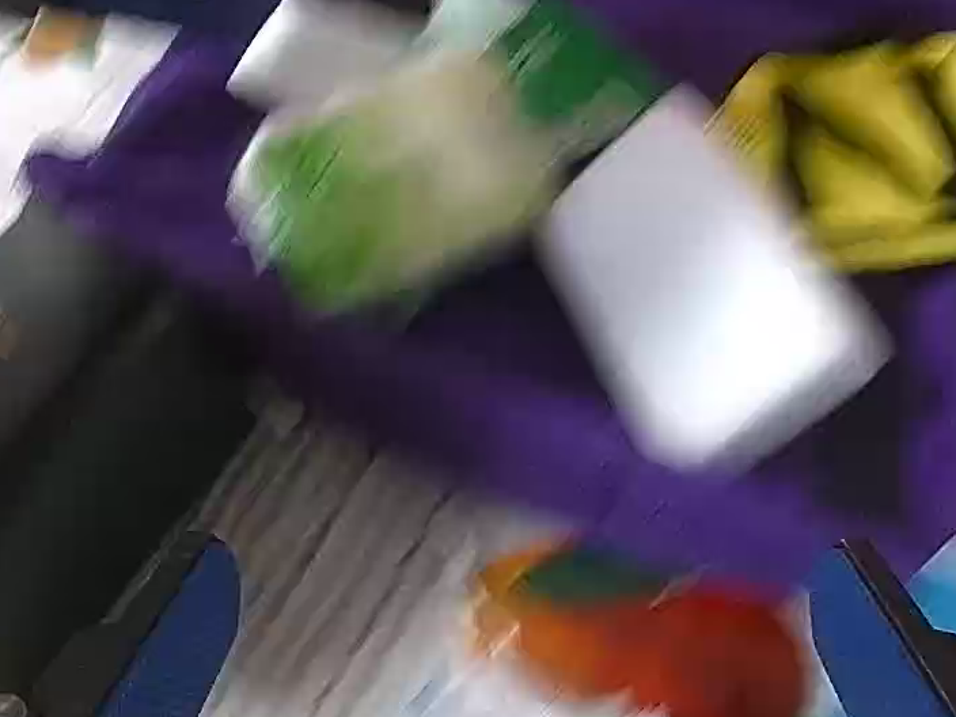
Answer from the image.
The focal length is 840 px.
(1) Give me the width of the white foam block located at (723,338), please. Roughly is fine.
Solution: 0.05 m.
(2) What depth does the camera see the white foam block located at (723,338) at? Roughly is fine.
Solution: 0.17 m.
